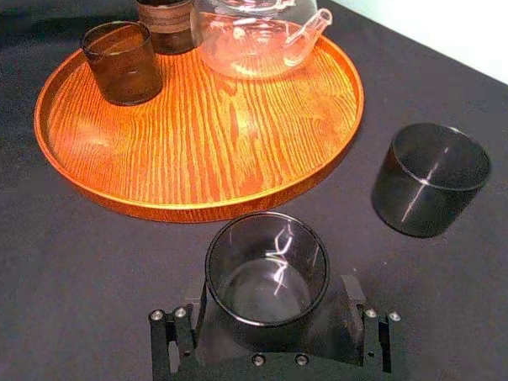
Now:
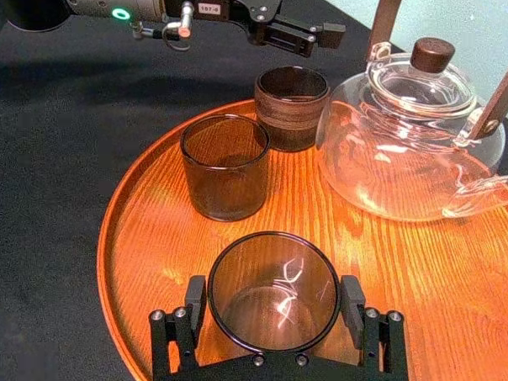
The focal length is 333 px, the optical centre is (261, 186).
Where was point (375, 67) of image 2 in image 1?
out of view
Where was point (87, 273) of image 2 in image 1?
[33, 157]
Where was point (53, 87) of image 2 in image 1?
out of view
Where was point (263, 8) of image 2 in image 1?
out of view
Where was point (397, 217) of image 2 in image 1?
[260, 75]
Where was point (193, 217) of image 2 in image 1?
[108, 107]
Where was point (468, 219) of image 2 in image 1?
[311, 71]
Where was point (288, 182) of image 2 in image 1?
[179, 73]
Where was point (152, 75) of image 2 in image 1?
[44, 18]
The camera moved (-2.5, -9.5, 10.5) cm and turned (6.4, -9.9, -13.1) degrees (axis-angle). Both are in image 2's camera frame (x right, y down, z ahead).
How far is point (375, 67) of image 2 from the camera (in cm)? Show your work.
Match in image 1: out of view, so can't triangulate
Depth: about 26.1 cm
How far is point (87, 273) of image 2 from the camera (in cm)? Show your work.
Match in image 1: (33, 157)
Lens distortion: small
Without the rotation = (33, 157) rotated by (-6.4, 9.9, 13.1) degrees = (118, 155)
Shift in y = 155 - 273 = -118 px
Pixels from centre = 155 - 186 = -31 px
Depth = (focal length * move down - pixels from centre * move ahead) / shift = (333 * (-9.5) - (-31) * 10.5) / (-118) = (-3163.5 - (-325.5)) / (-118) = -2838 / (-118) = 24.1 cm
